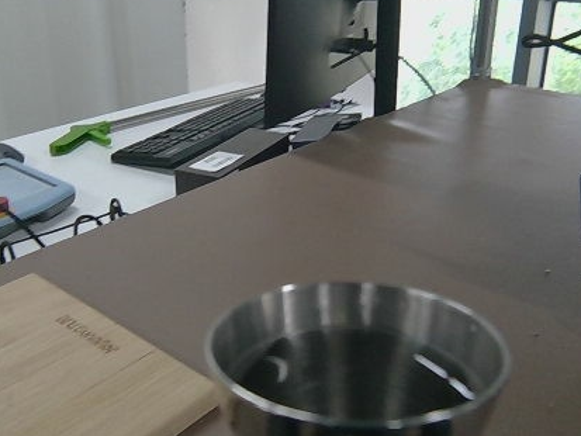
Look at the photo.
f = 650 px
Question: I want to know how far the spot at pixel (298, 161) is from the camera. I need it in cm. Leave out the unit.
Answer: 89.2

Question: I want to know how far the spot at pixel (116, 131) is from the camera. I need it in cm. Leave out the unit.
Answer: 137.6

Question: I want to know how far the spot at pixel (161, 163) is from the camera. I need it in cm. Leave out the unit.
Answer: 113.4

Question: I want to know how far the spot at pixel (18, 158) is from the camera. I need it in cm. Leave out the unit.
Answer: 115.6

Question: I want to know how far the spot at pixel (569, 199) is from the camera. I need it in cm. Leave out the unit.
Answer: 76.5

